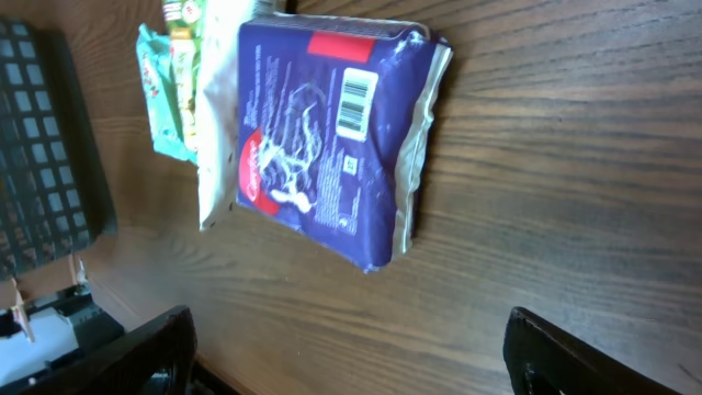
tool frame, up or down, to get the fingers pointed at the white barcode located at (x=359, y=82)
Up.
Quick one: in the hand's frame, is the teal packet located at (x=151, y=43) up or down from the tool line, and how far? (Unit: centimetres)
6.4 centimeters up.
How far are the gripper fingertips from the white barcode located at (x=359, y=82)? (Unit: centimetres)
Approx. 11.7 centimeters.
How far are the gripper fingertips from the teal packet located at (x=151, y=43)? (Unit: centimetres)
Approx. 35.3 centimeters.
